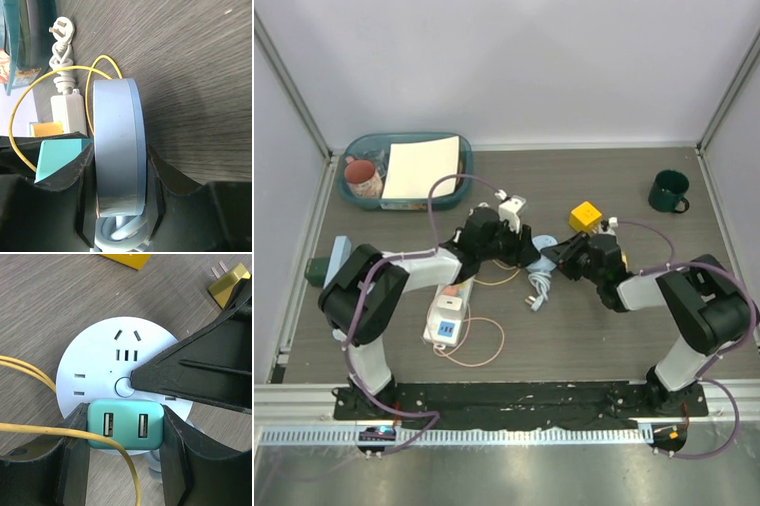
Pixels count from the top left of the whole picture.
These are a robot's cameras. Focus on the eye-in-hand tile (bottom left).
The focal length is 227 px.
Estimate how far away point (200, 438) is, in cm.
8.9
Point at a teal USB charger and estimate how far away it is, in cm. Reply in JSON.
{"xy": [125, 423], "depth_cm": 11.6}
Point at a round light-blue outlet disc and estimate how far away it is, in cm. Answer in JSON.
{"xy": [96, 353], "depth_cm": 16.2}
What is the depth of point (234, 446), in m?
0.261
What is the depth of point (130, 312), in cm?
23.6
